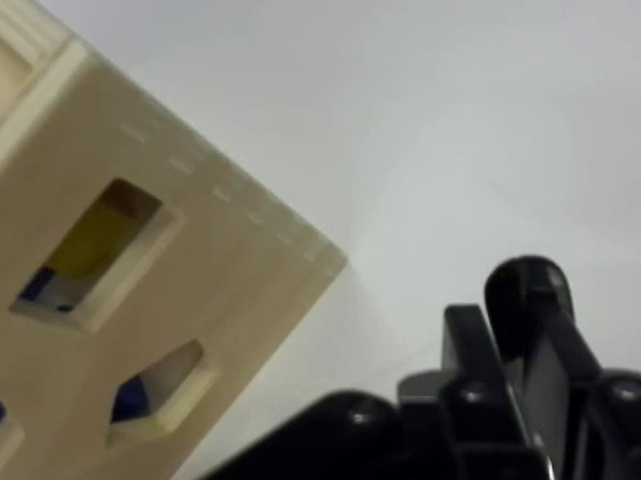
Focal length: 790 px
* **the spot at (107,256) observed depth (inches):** 8.1
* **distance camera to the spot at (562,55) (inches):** 10.6
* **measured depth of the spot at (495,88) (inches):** 10.8
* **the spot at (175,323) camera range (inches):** 8.7
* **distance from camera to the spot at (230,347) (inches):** 9.9
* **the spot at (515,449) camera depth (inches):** 4.0
